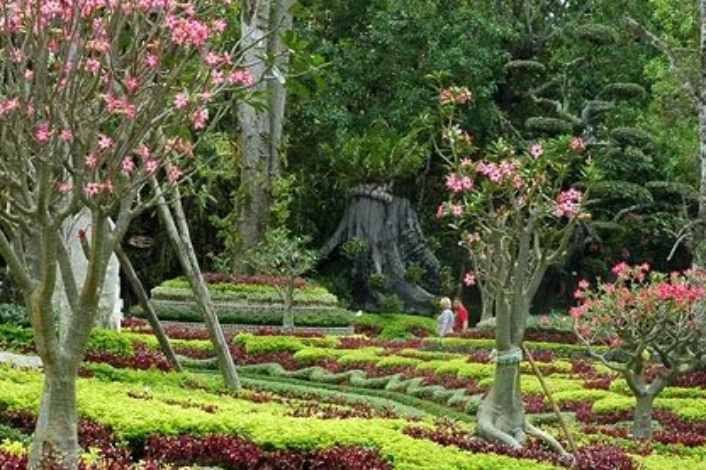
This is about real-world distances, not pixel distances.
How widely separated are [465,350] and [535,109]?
61.2 ft

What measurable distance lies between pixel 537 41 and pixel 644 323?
30.5 m

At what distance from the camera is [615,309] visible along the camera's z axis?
1882 cm

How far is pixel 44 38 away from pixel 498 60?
120 ft

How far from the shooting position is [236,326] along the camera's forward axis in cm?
3306

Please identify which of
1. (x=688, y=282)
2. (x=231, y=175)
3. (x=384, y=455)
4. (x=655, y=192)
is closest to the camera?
(x=384, y=455)

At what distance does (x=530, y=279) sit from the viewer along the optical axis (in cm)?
1535

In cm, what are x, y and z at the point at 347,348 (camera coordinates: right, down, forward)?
(-11, 206, 2808)

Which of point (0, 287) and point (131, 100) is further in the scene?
point (0, 287)

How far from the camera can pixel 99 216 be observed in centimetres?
1034

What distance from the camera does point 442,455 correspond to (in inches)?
505

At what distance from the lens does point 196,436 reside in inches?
522

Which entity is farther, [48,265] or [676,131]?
[676,131]

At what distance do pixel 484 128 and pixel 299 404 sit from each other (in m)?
29.7

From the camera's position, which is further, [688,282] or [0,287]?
[0,287]

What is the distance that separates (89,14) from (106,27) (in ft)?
0.73

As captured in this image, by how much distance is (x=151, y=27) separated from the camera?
35.5ft

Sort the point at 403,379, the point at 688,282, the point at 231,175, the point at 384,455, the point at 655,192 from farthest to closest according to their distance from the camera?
1. the point at 655,192
2. the point at 231,175
3. the point at 403,379
4. the point at 688,282
5. the point at 384,455

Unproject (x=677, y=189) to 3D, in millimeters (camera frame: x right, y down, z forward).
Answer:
(8925, -1255, 42777)

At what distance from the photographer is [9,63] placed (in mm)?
10645

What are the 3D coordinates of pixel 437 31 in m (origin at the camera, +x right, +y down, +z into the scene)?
(2.45, -5.93, 45.56)

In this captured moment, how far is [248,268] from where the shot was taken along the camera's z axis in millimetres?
38579

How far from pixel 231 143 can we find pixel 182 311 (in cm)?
827
